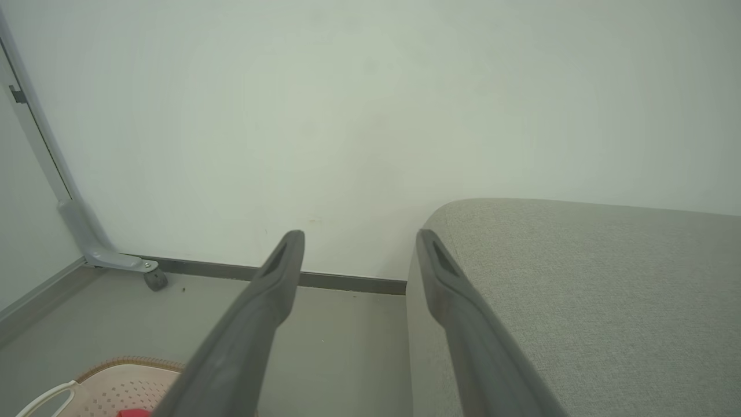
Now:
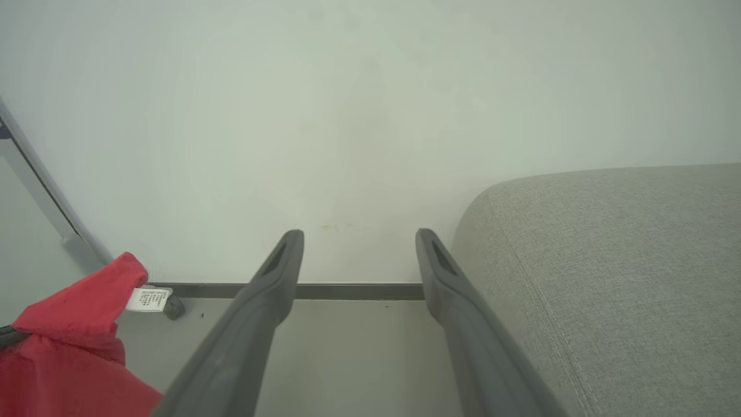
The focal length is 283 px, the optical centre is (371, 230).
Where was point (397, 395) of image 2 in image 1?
[356, 368]
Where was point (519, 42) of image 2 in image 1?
[481, 95]
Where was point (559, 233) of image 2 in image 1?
[486, 239]
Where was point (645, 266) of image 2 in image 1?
[534, 265]
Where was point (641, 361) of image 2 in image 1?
[515, 318]
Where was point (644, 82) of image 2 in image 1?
[570, 137]
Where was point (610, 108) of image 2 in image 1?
[544, 154]
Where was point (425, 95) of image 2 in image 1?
[406, 124]
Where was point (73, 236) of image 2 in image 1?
[68, 201]
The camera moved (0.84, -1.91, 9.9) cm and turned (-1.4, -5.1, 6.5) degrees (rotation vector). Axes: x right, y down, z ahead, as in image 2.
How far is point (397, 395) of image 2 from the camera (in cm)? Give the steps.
Same point in image 1: (356, 368)
Lens distortion: small
Without the rotation = (356, 368) rotated by (1.4, 5.1, -6.5) degrees = (396, 359)
Shift in y = 359 - 395 = -36 px
Pixels from centre = 359 - 230 = 129 px
Depth = (focal length * move down - pixels from centre * move ahead) / shift = (283 * (-1.91) - 129 * 9.9) / (-36) = (-540.53 - 1277.1) / (-36) = -1817.63 / (-36) = 50.5 cm
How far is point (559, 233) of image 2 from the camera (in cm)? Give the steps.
Same point in image 1: (486, 239)
Lens distortion: small
Without the rotation = (486, 239) rotated by (1.4, 5.1, -6.5) degrees = (516, 217)
Shift in x = 516 - 559 = -43 px
Pixels from centre = 516 - 371 = 145 px
Depth = (focal length * move right - pixels from centre * move ahead) / shift = (283 * 0.84 - 145 * 9.9) / (-43) = (237.72 - 1435.5) / (-43) = -1197.78 / (-43) = 27.9 cm
